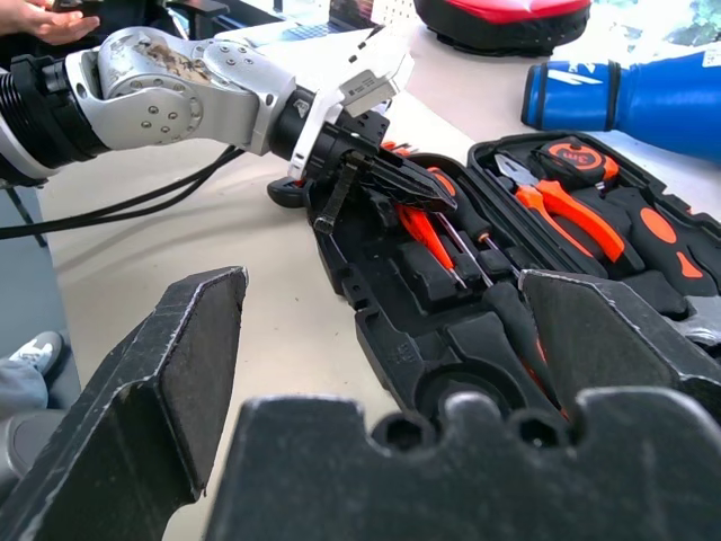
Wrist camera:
**Question:** Between the point at (352,364) and the point at (157,30), how far is it, in centimeters?
**Answer:** Approximately 22.5 cm.

**Question:** If I'm looking through this camera, how far away is the point at (535,395), in centimeters?
**Answer:** Roughly 23.1 cm.

**Question:** Depth to the point at (157,30), please. In centimeters, please.
**Answer:** Roughly 25.7 cm.

**Question:** Please report the distance between the lens and the point at (246,121). In centimeters, please.
**Answer:** I'd estimate 28.5 cm.

**Question:** Compared with the point at (564,362), is the point at (518,400) farther from the camera?
**Answer:** yes

**Question:** Can you estimate how far the point at (246,121) is from the point at (416,258), in centimeters?
**Answer:** I'd say 14.2 cm.

